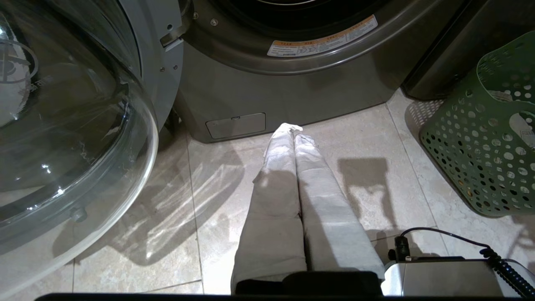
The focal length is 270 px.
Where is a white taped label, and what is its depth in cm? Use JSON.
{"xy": [283, 48], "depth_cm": 55.8}
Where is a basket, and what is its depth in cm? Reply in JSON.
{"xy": [476, 134], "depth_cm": 62.3}
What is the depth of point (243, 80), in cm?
57.3
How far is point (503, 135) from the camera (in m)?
0.56
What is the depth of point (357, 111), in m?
0.88
